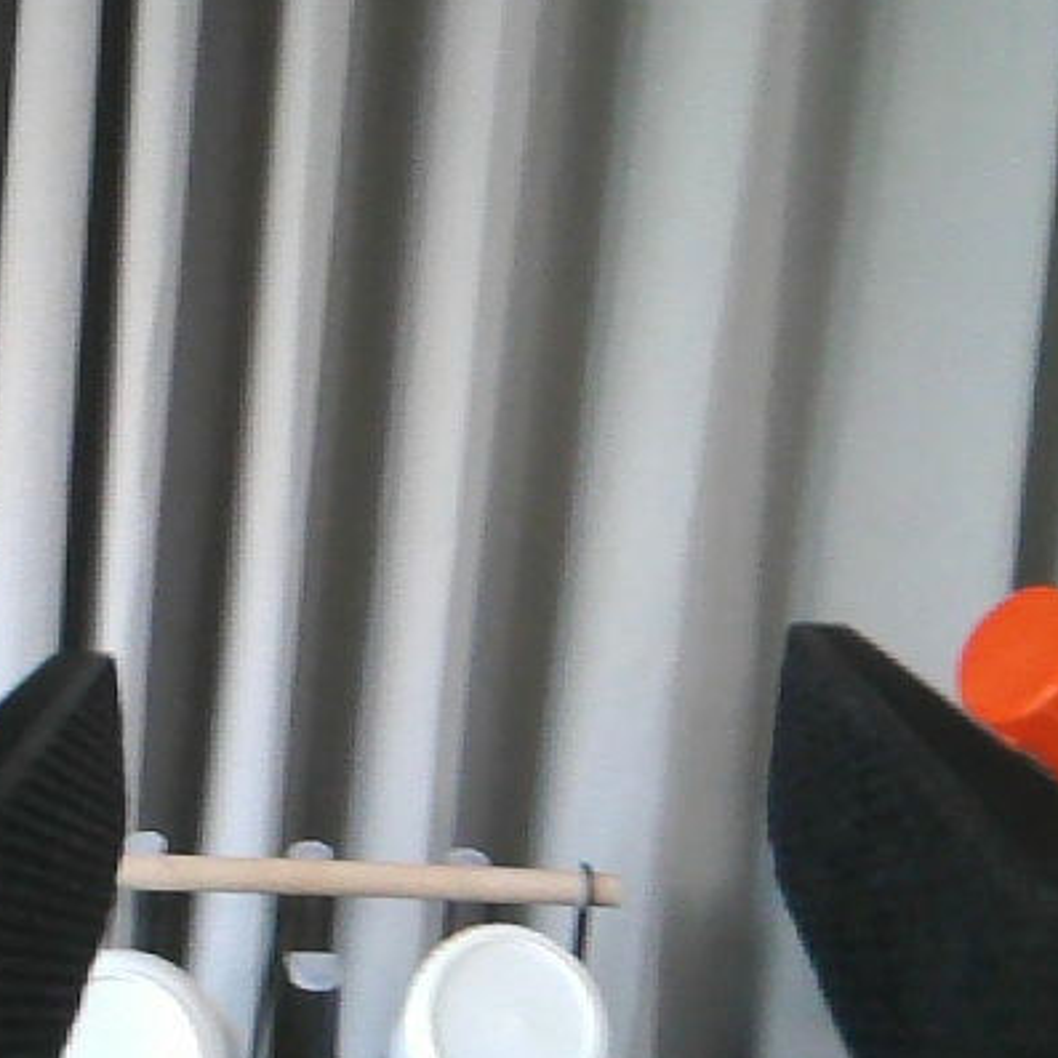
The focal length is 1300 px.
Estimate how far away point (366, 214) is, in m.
0.696
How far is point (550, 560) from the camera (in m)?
0.727
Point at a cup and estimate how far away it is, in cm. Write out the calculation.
Position in the image: (505, 1014)
Endpoints: (403, 1008), (603, 1008)
Size in the image = 603 - 403 = 200 px
Real size ≈ 7.4 cm
Distance = focal length * real size / size in the image = 1300 * 7.4 / 200 = 48.1 cm
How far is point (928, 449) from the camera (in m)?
0.702
